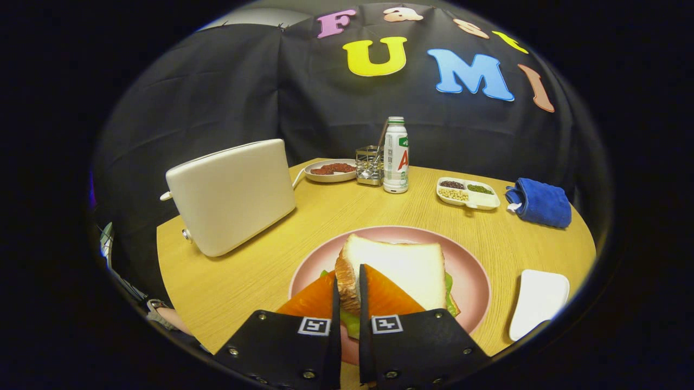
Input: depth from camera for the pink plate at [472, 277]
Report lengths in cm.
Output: That's 13.6 cm.
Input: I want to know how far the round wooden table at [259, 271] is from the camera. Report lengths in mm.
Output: Roughly 192 mm from the viewpoint.
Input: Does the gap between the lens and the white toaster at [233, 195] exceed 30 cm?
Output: No.
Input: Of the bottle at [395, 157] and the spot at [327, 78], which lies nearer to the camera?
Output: The bottle at [395, 157], I think.
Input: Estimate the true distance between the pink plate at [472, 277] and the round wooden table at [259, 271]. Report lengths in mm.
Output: I'd say 262 mm.
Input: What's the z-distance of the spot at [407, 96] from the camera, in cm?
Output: The camera is 54.5 cm from the spot at [407, 96].
